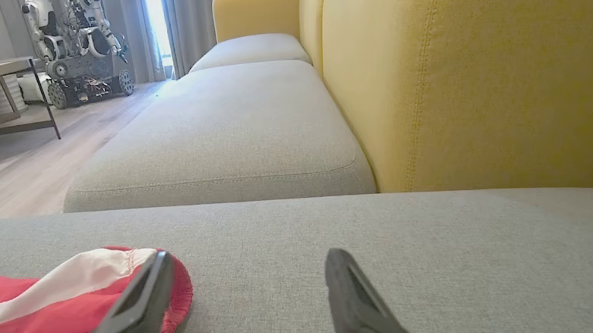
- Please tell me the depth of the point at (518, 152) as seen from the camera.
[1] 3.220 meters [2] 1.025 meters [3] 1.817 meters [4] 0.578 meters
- [4] 0.578 meters
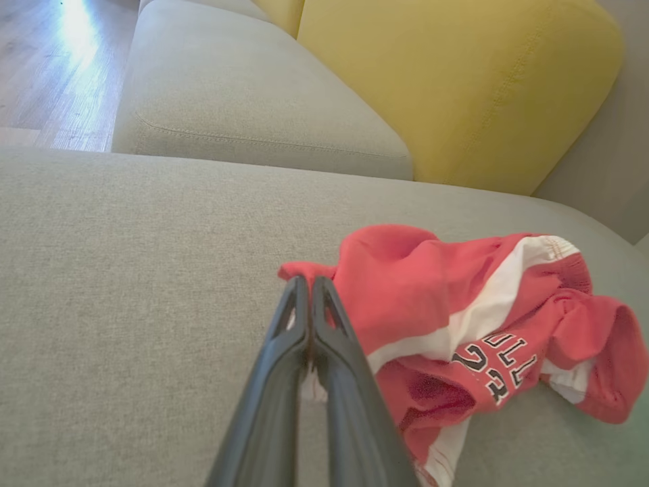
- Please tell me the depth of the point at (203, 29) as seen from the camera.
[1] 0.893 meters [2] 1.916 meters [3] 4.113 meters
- [1] 0.893 meters
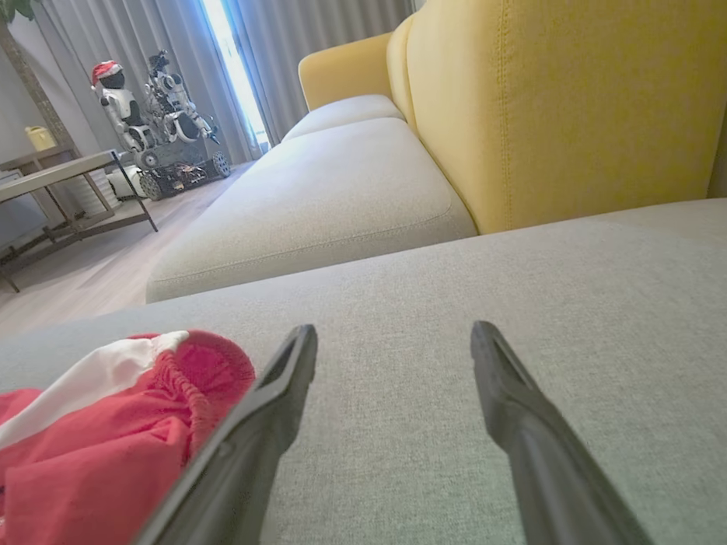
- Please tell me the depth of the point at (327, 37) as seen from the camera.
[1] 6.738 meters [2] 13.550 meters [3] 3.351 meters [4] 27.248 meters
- [3] 3.351 meters
